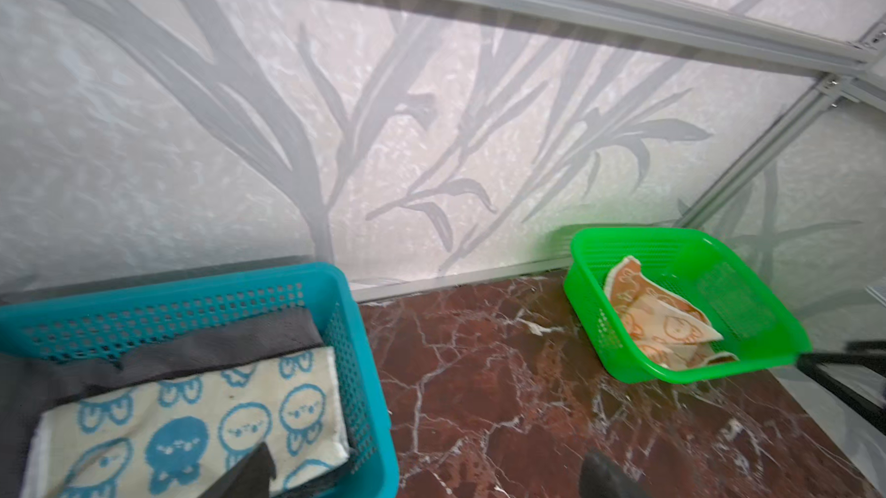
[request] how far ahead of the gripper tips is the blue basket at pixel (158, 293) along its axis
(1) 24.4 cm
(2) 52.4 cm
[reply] 1
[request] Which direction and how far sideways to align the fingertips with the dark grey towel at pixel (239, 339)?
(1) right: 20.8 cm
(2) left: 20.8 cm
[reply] 2
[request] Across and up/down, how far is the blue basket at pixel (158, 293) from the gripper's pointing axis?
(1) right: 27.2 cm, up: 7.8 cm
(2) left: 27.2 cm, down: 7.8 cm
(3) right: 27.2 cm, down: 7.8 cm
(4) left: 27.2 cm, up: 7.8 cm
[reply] 2
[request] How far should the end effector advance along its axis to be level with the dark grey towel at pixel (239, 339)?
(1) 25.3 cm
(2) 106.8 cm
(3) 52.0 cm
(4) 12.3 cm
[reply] 1
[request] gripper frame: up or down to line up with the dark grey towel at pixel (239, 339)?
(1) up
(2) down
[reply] 2
